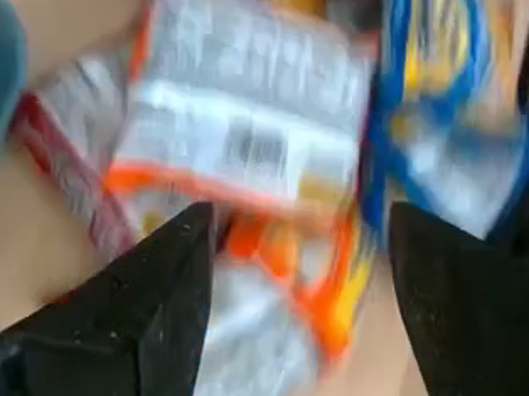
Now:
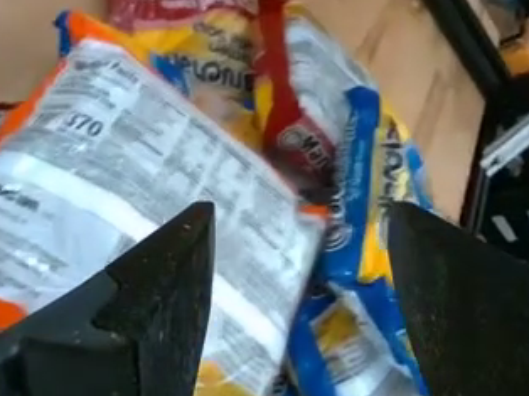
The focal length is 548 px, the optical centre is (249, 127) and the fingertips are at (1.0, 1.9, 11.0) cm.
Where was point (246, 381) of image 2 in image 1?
[331, 177]
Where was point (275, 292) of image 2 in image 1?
[342, 116]
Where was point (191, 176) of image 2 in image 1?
[265, 60]
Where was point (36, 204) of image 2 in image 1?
[173, 109]
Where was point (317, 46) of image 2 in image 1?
out of view
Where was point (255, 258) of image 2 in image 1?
[323, 96]
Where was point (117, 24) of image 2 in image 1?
out of view
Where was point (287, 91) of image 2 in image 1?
out of view
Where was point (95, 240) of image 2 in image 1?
[215, 121]
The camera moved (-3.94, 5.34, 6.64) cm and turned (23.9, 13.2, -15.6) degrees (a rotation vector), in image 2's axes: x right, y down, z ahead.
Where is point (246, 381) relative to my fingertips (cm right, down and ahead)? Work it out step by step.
In image 1: (331, 177)
Lens distortion: small
Without the rotation = (331, 177) rotated by (-23.9, -13.2, 15.6) degrees = (153, 435)
Parallax in x = 153 - 246 = -93 px
Pixels from centre = 153 - 249 = -96 px
Depth = (focal length * move right - pixels from centre * move ahead) / parallax = (548 * (-3.94) - (-96) * 6.64) / (-93) = (-2159.12 - (-637.44)) / (-93) = -1521.68 / (-93) = 16.4 cm
Right of the camera = (x - centre x) * depth / focal length = (246 - 249) * 16.4 / 548 = -0.1 cm
Down from the camera = (y - centre y) * depth / focal length = (381 - 127) * 16.4 / 548 = 7.6 cm
From the fingertips = (right, down, depth) - fingertips = (-0.1, 7.6, 16.4) - (1.0, 1.9, 11.0) = (-1.1, 5.7, 5.4) cm
If I closed now, would that point be between the fingertips? no
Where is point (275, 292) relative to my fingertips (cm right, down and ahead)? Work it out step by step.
In image 1: (342, 116)
Lens distortion: small
Without the rotation = (342, 116) rotated by (-23.9, -13.2, 15.6) degrees = (183, 364)
Parallax in x = 183 - 275 = -92 px
Pixels from centre = 183 - 249 = -66 px
Depth = (focal length * move right - pixels from centre * move ahead) / parallax = (548 * (-3.94) - (-66) * 6.64) / (-92) = (-2159.12 - (-438.24)) / (-92) = -1720.88 / (-92) = 18.7 cm
Right of the camera = (x - centre x) * depth / focal length = (275 - 249) * 18.7 / 548 = 0.9 cm
Down from the camera = (y - centre y) * depth / focal length = (292 - 127) * 18.7 / 548 = 5.6 cm
From the fingertips = (right, down, depth) - fingertips = (0.9, 5.6, 18.7) - (1.0, 1.9, 11.0) = (-0.1, 3.7, 7.7) cm
If I closed now, would that point be between the fingertips? no
